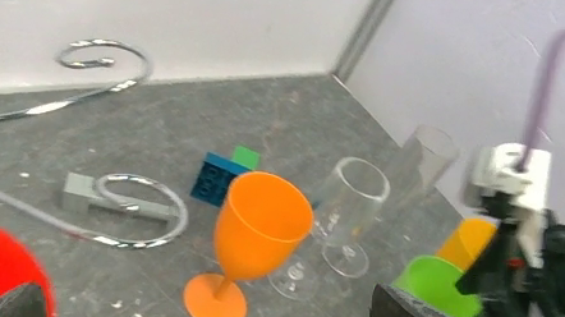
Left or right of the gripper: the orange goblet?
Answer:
right
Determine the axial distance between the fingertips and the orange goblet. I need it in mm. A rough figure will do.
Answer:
221
